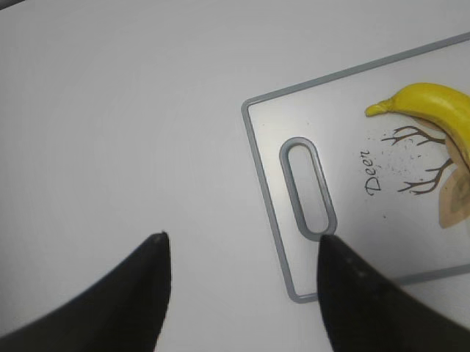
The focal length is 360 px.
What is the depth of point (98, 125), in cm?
44.6
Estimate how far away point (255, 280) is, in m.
0.386
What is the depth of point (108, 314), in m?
0.073
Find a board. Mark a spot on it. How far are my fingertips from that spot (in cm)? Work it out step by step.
Where the fingertips would meet: at (243, 262), depth ≈ 12.0 cm
Board: at (323, 95), depth ≈ 38.2 cm
Forward = object depth - fingertip depth = 38.2 - 12.0 = 26.2 cm
Right of the fingertips ≈ 8.9 cm
Down from the fingertips ≈ -10.6 cm
Straight-line distance = sqrt(forward^2 + right^2 + down^2) = sqrt(26.2^2 + 8.9^2 + (-10.6)^2) = 29.6 cm
